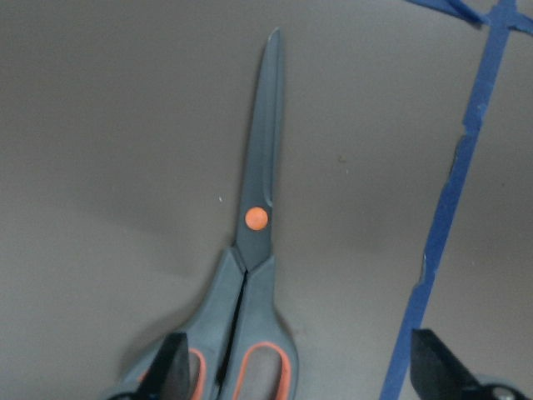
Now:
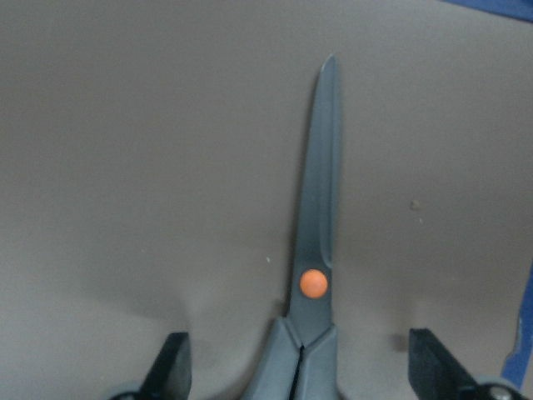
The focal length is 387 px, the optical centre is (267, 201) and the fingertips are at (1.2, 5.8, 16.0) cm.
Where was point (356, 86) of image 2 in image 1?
[297, 56]
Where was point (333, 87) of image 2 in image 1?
[278, 56]
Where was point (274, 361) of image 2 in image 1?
[222, 281]
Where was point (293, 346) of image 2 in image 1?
[239, 270]
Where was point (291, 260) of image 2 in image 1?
[238, 199]
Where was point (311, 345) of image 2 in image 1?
[253, 269]
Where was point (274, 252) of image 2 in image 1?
[225, 193]
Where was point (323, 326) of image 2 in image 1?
[264, 254]
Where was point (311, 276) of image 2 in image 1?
[254, 212]
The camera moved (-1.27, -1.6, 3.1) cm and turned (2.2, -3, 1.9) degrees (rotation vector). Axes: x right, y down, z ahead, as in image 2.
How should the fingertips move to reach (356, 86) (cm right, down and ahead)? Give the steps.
Match in image 1: (297, 56)
Lens distortion: small
Without the rotation = (297, 56) rotated by (-2.2, 3, -1.9) degrees = (312, 71)
Shift in x = 312 - 356 = -44 px
Pixels from centre = 312 - 267 = 45 px
Depth = (focal length * move right - pixels from centre * move ahead) / shift = (387 * (-1.27) - 45 * 3.1) / (-44) = (-491.49 - 139.5) / (-44) = -630.99 / (-44) = 14.3 cm
Right of the camera = (x - centre x) * depth / focal length = (356 - 267) * 14.3 / 387 = 3.3 cm
Down from the camera = (y - centre y) * depth / focal length = (86 - 201) * 14.3 / 387 = -4.2 cm
From the fingertips = (right, down, depth) - fingertips = (3.3, -4.2, 14.3) - (1.2, 5.8, 16.0) = (2.1, -10.0, -1.7) cm
Between the fingers? no
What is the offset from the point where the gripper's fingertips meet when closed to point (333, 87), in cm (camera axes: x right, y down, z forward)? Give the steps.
Match in image 1: (278, 56)
Lens distortion: small
Without the rotation = (278, 56) rotated by (-2.2, 3, -1.9) degrees = (294, 72)
Shift in x = 294 - 333 = -39 px
Pixels from centre = 294 - 267 = 27 px
Depth = (focal length * move right - pixels from centre * move ahead) / shift = (387 * (-1.27) - 27 * 3.1) / (-39) = (-491.49 - 83.7) / (-39) = -575.19 / (-39) = 14.7 cm
Right of the camera = (x - centre x) * depth / focal length = (333 - 267) * 14.7 / 387 = 2.5 cm
Down from the camera = (y - centre y) * depth / focal length = (87 - 201) * 14.7 / 387 = -4.3 cm
From the fingertips = (right, down, depth) - fingertips = (2.5, -4.3, 14.7) - (1.2, 5.8, 16.0) = (1.3, -10.1, -1.3) cm
Between the fingers? no
